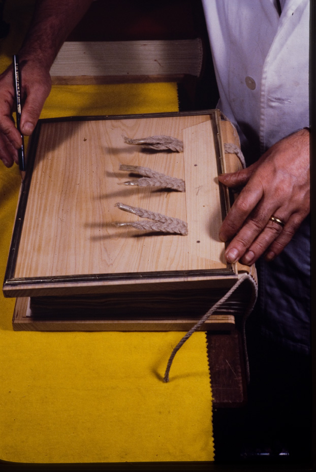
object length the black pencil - 17.0 cm
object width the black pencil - 0.7 cm
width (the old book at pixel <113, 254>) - 32.4 cm
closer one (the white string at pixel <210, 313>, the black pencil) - the white string
